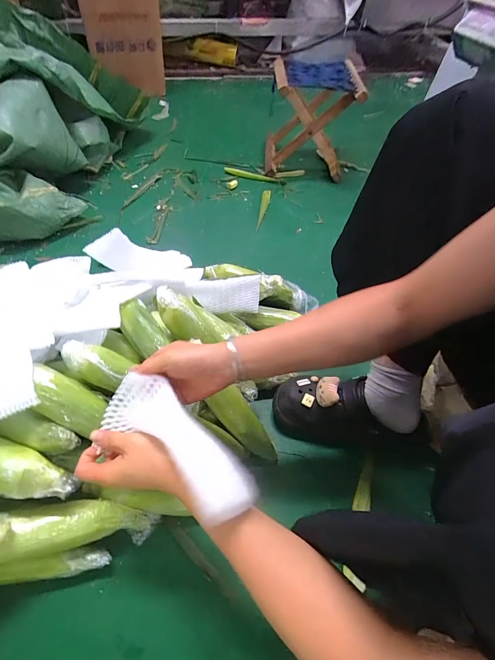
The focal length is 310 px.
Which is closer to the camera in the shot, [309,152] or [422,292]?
[422,292]

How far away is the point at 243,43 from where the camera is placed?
5.570 ft

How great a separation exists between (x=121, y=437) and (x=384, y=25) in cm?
235.4

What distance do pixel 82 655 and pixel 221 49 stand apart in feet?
7.698

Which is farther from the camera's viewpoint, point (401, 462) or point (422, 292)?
point (401, 462)

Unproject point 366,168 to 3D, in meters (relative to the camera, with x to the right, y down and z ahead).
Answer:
(0.404, -0.557, 1.155)

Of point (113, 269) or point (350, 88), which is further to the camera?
point (350, 88)

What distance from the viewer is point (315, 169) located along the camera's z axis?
116.5cm

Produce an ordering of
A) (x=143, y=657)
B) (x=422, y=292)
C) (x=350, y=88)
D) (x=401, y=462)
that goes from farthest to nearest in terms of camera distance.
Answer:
1. (x=350, y=88)
2. (x=401, y=462)
3. (x=143, y=657)
4. (x=422, y=292)

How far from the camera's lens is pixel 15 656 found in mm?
351

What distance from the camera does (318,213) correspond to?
988 mm

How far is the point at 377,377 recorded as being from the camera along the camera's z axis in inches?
19.56

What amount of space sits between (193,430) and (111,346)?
0.296 metres

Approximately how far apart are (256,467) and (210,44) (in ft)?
6.776

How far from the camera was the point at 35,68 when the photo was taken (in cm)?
80.6

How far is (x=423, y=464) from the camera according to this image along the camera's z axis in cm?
55.0

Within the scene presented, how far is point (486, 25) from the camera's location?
871 millimetres

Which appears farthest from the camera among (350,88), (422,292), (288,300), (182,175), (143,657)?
(182,175)

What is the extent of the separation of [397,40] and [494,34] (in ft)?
4.656

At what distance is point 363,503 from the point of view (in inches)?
19.62

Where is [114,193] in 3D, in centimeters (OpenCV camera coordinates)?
(-44.7, -45.0, 100.4)

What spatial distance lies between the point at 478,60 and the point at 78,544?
1497 mm

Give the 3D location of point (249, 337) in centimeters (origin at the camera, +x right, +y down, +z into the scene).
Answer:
(0.0, 1.0, 37.0)
